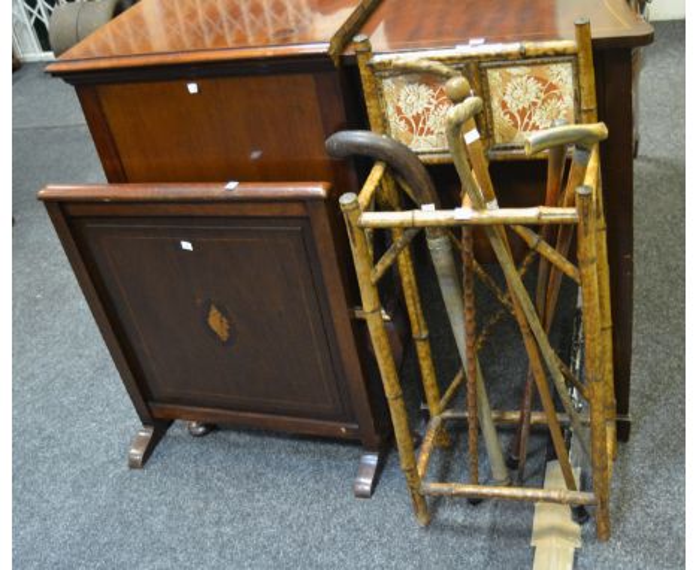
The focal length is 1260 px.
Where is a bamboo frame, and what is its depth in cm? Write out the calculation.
Location: (516, 297)
Opposite edges: (444, 60), (524, 499)
Size in the image = √((524 − 444)² + (499 − 60)²) = 446 px
Physical size ≈ 85.5 cm
Depth = focal length × physical size / size in the image = 1260 × 85.5 / 446 = 241.5 cm
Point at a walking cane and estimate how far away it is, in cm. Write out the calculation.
Location: (516, 285)
Opposite edges: (456, 106), (575, 485)
Size in the image = √((575 − 456)² + (485 − 106)²) = 397 px
Physical size ≈ 75.0 cm
Depth = focal length × physical size / size in the image = 1260 × 75.0 / 397 = 238.0 cm
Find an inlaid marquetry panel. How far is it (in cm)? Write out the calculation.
Location: (220, 314)
Opposite edges: (82, 221), (345, 394)
Size in the image = √((345 − 82)² + (394 − 221)²) = 315 px
Physical size ≈ 70.3 cm
Depth = focal length × physical size / size in the image = 1260 × 70.3 / 315 = 281.2 cm
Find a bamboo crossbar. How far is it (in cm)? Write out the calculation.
Location: (468, 217)
Opposite edges: (359, 220), (577, 214)
Size in the image = √((577 − 359)² + (220 − 214)²) = 218 px
Physical size ≈ 39.7 cm
Depth = focal length × physical size / size in the image = 1260 × 39.7 / 218 = 229.5 cm
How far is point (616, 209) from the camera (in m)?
2.55
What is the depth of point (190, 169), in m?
2.77
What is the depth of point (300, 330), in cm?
274.5
